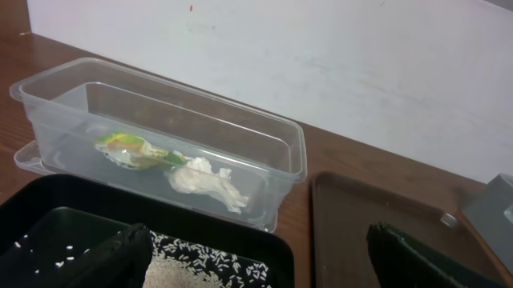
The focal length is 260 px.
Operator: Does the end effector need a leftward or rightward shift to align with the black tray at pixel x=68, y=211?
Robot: Left.
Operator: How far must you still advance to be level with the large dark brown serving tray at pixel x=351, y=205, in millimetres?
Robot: 269 mm.
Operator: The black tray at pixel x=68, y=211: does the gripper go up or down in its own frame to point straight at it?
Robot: Down.
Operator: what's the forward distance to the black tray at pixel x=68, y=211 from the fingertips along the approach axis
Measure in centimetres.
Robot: 14.2 cm.
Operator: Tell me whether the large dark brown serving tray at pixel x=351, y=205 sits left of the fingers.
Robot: Nope.
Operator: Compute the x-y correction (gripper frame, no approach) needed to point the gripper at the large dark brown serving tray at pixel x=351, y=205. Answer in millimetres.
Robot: Right by 152 mm; down by 206 mm.
